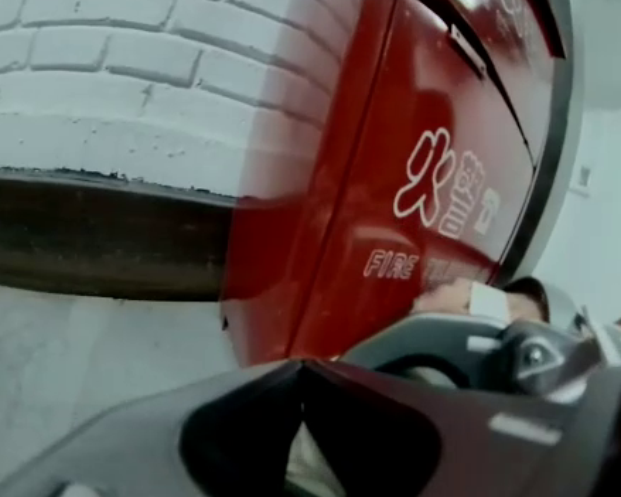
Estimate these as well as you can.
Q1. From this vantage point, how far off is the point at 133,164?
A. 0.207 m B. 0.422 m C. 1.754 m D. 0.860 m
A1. A. 0.207 m

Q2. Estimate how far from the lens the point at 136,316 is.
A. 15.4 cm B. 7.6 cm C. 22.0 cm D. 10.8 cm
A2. C. 22.0 cm

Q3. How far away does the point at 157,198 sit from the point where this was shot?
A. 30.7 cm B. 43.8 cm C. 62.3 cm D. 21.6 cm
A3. D. 21.6 cm

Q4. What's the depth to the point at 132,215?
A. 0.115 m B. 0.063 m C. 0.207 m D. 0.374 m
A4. C. 0.207 m

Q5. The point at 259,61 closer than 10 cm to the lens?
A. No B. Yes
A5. A. No

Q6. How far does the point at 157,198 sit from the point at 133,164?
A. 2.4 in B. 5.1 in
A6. A. 2.4 in

